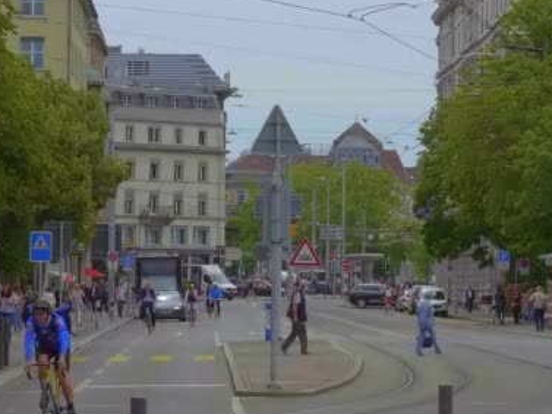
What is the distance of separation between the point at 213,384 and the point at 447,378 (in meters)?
4.77

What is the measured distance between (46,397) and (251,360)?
1751 cm

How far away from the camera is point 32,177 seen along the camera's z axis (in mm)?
39645

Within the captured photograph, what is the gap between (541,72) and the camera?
252 feet

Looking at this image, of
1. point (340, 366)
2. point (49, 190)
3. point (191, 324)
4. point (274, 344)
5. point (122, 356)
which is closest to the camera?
point (274, 344)

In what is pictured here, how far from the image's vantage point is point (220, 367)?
37226 mm

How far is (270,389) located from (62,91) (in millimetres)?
44885

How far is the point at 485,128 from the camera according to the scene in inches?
3051

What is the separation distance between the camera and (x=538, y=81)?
75.5 m

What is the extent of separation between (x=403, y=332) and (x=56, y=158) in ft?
44.2

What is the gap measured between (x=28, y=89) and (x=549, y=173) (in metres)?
28.6

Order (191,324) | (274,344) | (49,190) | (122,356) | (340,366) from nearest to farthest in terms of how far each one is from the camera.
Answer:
(274,344) < (340,366) < (122,356) < (49,190) < (191,324)

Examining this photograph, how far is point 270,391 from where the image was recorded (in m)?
28.8

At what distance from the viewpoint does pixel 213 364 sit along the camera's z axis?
3838cm

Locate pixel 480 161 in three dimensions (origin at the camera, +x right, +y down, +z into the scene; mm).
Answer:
(8647, -1916, 77876)

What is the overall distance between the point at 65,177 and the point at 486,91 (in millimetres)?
25152

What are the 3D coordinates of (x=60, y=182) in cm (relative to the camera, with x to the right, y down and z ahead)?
(-706, -82, 6030)

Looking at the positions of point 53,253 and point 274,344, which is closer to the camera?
point 274,344

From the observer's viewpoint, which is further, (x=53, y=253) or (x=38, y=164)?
(x=53, y=253)

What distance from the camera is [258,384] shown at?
3071cm

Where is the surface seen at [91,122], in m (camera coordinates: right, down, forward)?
(-7.47, -3.44, 74.40)

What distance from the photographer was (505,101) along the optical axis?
76.3m

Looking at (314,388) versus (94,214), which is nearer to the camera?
(314,388)
